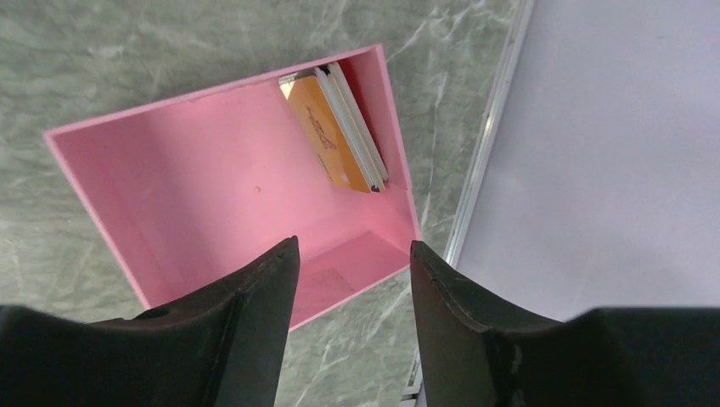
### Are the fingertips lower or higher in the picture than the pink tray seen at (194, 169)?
Lower

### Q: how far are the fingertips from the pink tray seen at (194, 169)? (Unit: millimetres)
Roughly 152 mm

